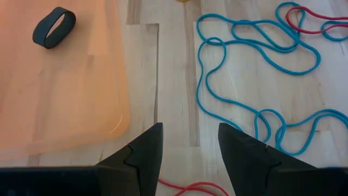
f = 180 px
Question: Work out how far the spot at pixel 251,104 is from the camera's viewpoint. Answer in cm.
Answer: 18.7

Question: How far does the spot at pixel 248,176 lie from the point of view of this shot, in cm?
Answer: 7.2

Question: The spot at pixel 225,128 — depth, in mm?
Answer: 97

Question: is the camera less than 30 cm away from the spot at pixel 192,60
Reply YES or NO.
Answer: YES

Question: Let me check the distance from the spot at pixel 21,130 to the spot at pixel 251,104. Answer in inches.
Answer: 9.7

